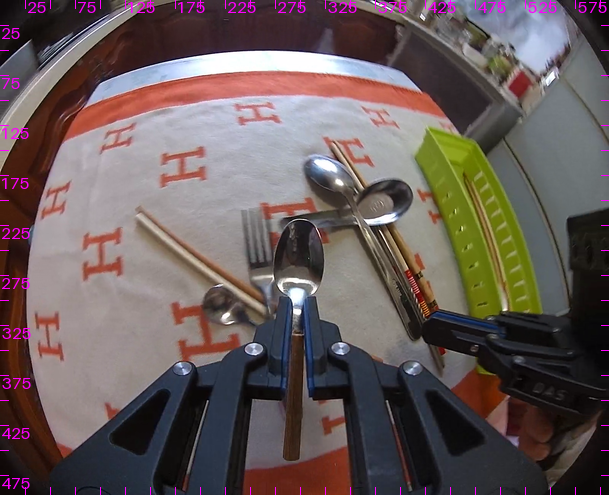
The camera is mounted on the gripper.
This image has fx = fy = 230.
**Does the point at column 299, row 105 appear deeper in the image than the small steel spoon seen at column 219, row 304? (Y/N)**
Y

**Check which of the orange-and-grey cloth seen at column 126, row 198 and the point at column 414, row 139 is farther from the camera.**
the point at column 414, row 139

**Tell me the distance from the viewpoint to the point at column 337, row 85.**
302 millimeters

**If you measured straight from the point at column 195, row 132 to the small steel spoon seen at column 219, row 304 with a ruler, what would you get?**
182 millimeters

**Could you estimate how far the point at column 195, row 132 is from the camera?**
216 millimeters

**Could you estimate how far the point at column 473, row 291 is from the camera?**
187 millimeters

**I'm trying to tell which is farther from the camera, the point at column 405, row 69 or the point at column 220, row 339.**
the point at column 405, row 69

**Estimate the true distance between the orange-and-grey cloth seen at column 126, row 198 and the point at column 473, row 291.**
353 millimeters

